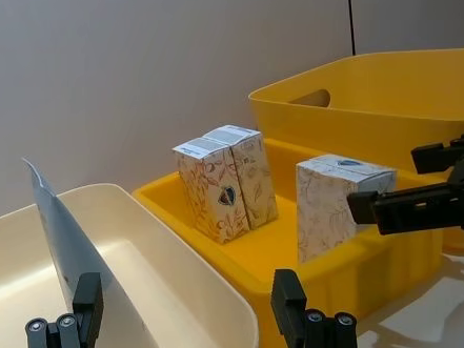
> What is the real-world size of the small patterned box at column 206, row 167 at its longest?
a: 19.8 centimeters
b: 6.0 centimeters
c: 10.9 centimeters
c
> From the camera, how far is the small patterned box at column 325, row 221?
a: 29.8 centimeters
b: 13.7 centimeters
a
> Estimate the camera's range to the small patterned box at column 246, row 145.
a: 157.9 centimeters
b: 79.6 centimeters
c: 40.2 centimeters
c
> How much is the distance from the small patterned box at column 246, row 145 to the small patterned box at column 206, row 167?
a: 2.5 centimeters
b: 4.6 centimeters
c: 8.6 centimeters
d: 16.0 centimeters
b
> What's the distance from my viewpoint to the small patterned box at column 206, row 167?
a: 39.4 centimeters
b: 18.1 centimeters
a
